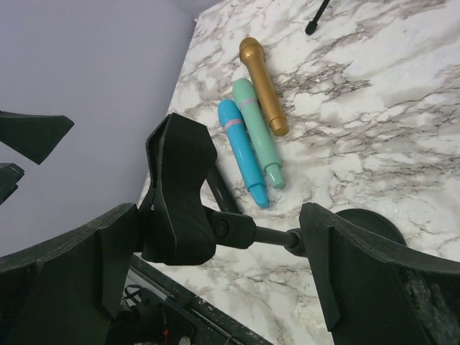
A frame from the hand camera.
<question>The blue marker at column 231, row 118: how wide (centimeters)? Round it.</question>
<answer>About 3 cm.</answer>
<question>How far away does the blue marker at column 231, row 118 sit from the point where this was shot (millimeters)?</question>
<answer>About 519 mm.</answer>
